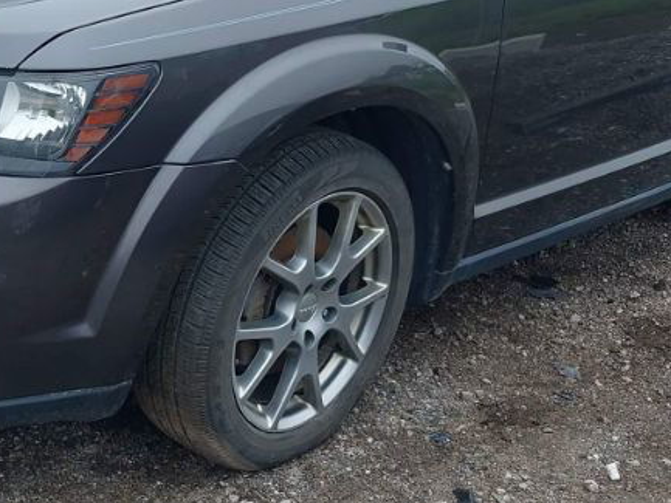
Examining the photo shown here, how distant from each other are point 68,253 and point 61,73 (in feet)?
1.12

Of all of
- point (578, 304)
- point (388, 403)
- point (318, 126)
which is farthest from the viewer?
point (578, 304)

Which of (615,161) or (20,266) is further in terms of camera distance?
(615,161)

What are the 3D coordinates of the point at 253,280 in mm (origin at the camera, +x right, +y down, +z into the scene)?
(-178, 62, 2886)

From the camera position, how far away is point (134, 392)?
299cm

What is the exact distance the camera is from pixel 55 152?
2471mm

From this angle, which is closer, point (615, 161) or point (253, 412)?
point (253, 412)

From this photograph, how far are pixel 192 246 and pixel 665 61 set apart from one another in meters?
1.85

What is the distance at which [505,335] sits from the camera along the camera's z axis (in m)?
4.09

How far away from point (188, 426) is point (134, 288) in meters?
0.44

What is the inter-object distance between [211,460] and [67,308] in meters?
0.66

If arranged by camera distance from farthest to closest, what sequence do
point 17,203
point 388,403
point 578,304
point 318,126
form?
point 578,304 → point 388,403 → point 318,126 → point 17,203

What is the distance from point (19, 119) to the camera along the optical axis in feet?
8.07

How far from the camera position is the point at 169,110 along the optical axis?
8.43ft

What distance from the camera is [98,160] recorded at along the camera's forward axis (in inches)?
98.2

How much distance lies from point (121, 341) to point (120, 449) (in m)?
0.61

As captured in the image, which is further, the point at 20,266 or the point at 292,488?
the point at 292,488

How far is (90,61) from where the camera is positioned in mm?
2463

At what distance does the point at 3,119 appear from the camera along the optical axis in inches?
96.5

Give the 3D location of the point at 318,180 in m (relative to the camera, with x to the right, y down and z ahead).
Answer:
(-0.04, -0.16, 2.89)

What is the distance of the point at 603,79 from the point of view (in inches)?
146

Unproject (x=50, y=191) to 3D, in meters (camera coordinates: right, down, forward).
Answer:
(-0.53, -0.11, 2.45)

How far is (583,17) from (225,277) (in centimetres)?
135
